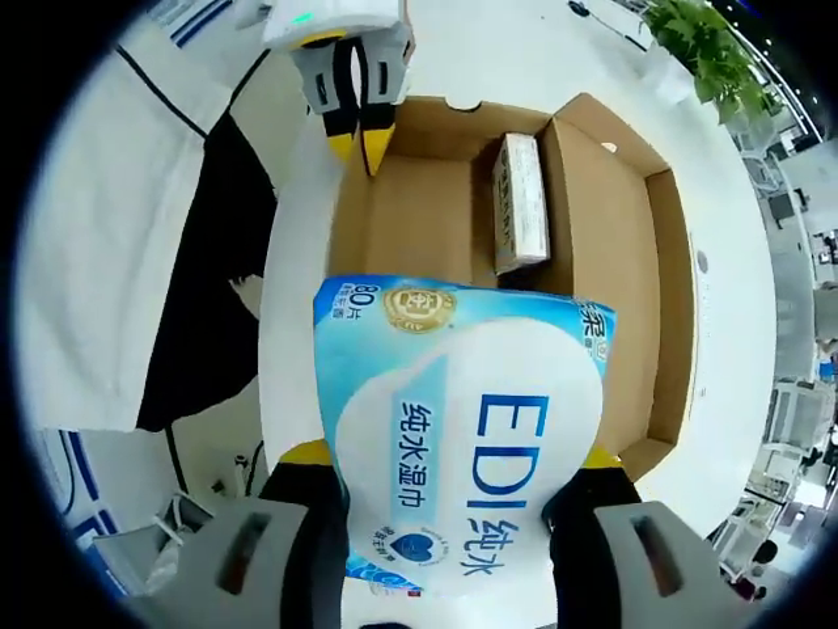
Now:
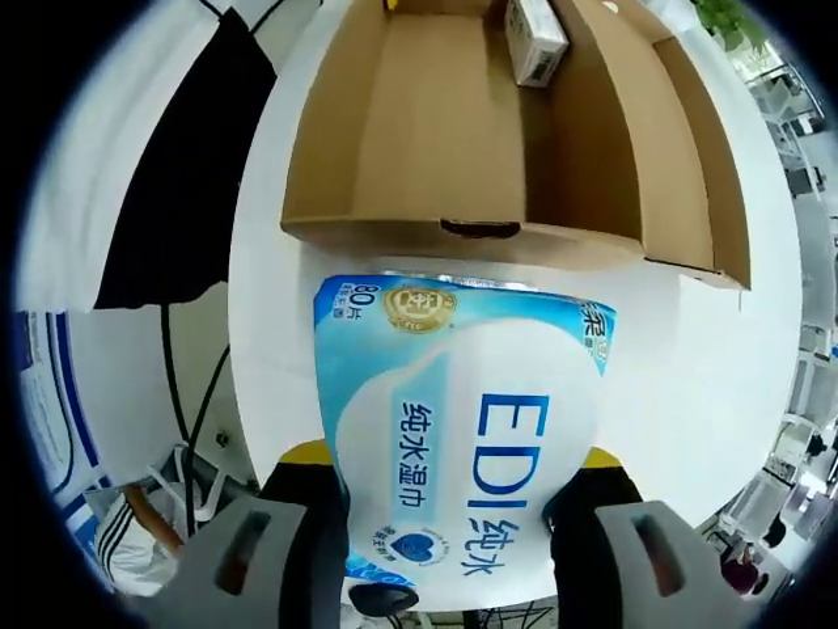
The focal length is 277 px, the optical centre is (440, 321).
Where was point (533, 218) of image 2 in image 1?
hidden
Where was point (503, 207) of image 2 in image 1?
hidden
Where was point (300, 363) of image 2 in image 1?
hidden
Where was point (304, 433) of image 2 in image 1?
hidden
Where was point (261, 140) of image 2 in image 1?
[268, 318]
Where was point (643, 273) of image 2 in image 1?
hidden
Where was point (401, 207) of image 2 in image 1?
hidden
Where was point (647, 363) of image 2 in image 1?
hidden
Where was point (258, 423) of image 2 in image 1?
hidden
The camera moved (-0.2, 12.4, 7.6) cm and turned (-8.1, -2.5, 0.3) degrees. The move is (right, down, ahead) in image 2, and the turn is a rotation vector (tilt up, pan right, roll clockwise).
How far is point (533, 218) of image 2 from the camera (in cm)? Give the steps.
Same point in image 1: hidden, so can't triangulate
Estimated depth ≈ 17.8 cm
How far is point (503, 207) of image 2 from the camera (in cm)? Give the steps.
Same point in image 1: hidden, so can't triangulate
Estimated depth ≈ 17.7 cm
